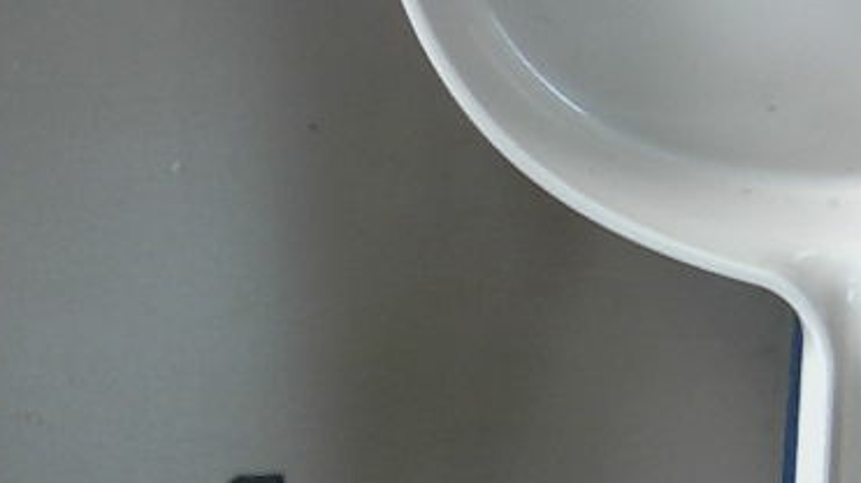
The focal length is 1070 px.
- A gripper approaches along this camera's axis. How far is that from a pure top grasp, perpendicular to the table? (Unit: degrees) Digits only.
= 11
